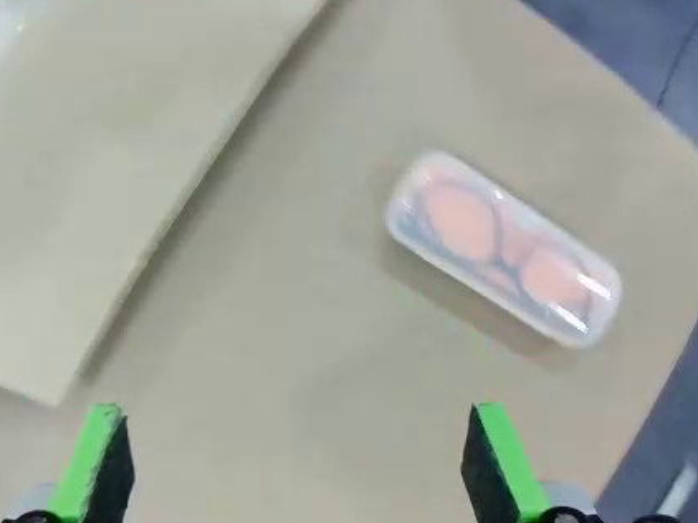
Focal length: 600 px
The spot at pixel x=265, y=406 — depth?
36.0 cm.
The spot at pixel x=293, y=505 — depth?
36.2 cm.
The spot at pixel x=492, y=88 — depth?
38.2 cm.
